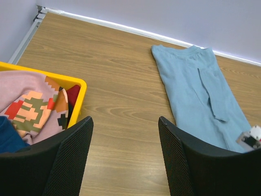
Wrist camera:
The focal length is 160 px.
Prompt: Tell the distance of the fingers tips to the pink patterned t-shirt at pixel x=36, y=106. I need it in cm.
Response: ~20.0 centimetres

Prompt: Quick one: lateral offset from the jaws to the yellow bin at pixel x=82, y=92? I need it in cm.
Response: left: 9.9 centimetres

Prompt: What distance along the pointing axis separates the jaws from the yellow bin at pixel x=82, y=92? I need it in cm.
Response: ~15.0 centimetres

